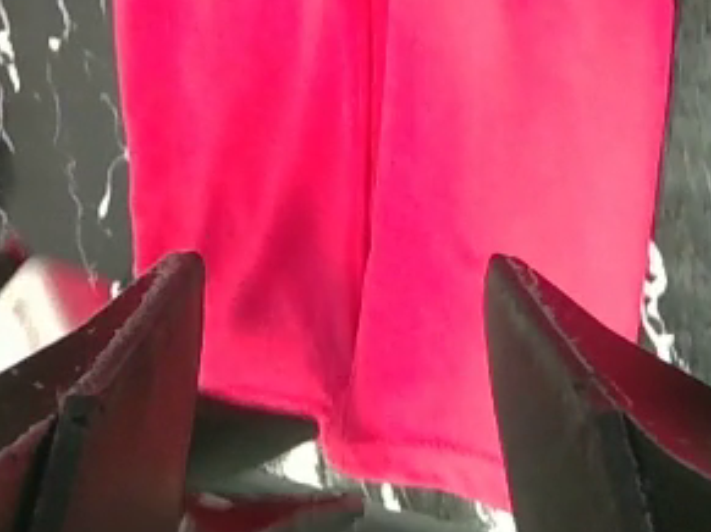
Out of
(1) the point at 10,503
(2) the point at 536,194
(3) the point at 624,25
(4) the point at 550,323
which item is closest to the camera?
(1) the point at 10,503

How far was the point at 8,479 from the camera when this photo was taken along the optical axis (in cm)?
7.0

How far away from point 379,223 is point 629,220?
8.6 cm

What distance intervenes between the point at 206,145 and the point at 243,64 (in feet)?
0.129

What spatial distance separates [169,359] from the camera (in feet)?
0.408

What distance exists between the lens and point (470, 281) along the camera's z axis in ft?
1.122

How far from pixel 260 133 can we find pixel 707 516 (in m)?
0.305

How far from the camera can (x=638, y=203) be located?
0.993ft

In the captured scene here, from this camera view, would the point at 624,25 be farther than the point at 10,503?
Yes

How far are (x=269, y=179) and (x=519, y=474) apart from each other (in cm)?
24.4

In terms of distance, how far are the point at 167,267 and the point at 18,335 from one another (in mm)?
103

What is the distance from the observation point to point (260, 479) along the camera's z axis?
1.387 ft

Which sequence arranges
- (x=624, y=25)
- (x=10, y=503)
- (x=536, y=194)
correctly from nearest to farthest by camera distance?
(x=10, y=503), (x=624, y=25), (x=536, y=194)

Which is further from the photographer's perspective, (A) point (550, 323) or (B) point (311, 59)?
(B) point (311, 59)

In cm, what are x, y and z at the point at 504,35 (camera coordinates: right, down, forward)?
(4.7, -7.3, 29.8)

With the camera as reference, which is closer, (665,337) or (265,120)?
(665,337)

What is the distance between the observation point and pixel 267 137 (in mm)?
352

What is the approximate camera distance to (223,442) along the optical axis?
1.159 feet

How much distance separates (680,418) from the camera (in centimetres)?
8.6

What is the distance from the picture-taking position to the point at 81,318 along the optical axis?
23.7cm

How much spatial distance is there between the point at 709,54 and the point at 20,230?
326 millimetres

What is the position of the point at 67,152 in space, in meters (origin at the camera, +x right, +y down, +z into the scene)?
(-0.129, -0.051, 0.423)

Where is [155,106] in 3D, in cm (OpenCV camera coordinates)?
(-7.9, -6.3, 37.2)
